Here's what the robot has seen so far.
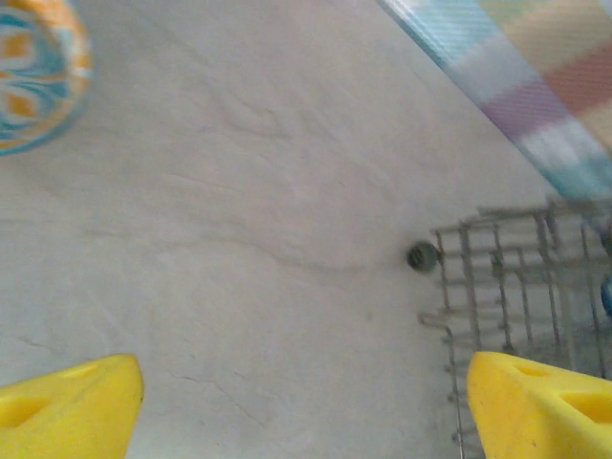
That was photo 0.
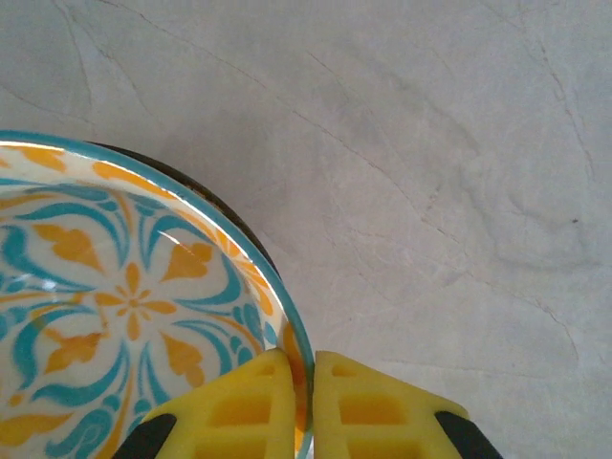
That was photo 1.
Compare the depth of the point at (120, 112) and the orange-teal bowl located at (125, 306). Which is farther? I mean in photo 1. point at (120, 112)
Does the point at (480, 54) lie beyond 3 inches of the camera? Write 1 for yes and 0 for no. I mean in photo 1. 1
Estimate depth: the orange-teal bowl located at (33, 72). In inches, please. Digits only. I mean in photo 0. 9.5
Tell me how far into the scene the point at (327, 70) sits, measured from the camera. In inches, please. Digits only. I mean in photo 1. 5.9
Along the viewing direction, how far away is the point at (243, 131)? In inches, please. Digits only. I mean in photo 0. 13.7
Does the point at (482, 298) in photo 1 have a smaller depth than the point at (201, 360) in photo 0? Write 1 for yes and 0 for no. 1
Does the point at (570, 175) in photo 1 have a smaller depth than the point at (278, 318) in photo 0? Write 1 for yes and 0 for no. 1
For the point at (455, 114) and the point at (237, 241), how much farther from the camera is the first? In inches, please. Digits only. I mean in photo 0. 7.0
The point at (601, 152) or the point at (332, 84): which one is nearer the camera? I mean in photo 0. point at (332, 84)
